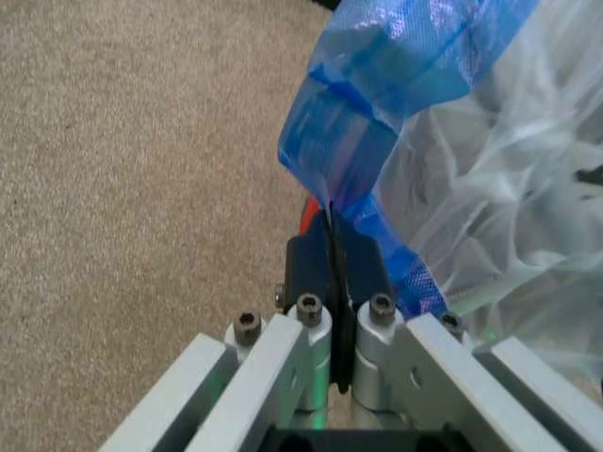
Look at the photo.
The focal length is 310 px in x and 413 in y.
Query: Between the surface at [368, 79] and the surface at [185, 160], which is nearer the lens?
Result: The surface at [368, 79]
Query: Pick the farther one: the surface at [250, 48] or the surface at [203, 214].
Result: The surface at [250, 48]
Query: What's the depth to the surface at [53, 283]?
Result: 10.6 inches
